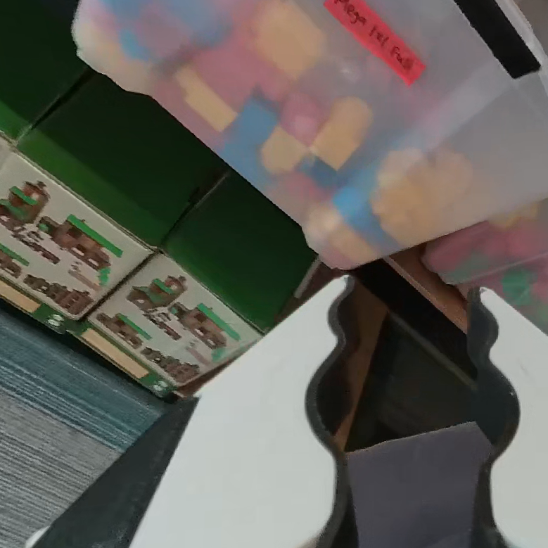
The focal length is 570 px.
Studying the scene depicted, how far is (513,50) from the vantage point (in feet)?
1.11

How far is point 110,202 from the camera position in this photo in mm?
826

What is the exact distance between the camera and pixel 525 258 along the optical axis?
0.63 m

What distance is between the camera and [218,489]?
80 millimetres

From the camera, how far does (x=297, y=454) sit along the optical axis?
3.25 inches

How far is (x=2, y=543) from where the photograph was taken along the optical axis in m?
0.99

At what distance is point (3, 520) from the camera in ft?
3.29

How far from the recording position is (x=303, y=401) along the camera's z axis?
93 millimetres
